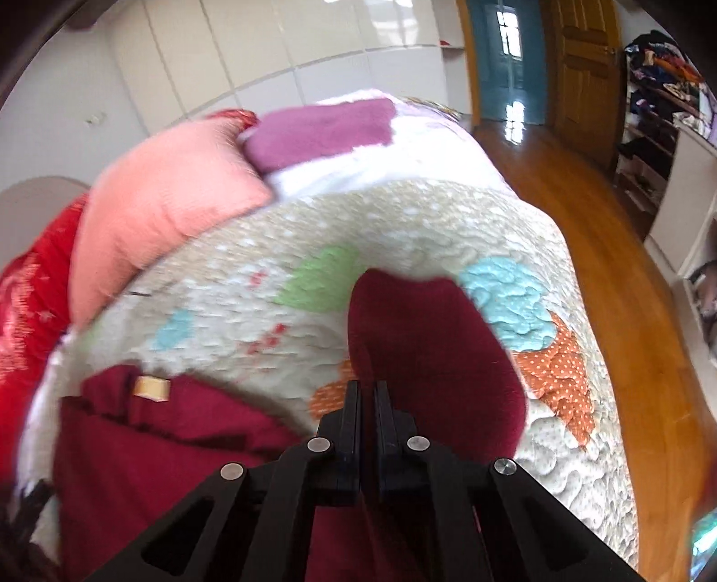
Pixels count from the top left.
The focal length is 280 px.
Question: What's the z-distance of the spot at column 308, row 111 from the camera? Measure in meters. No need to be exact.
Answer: I'd estimate 0.61m.

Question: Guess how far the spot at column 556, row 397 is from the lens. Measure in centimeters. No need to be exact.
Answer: I'd say 13cm.

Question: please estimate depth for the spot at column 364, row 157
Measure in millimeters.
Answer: That's 413mm.

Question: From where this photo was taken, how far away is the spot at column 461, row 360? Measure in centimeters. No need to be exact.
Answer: The camera is 16cm from the spot at column 461, row 360.

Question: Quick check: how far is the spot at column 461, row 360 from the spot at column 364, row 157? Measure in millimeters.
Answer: About 364mm.

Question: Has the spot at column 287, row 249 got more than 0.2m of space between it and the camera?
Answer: Yes

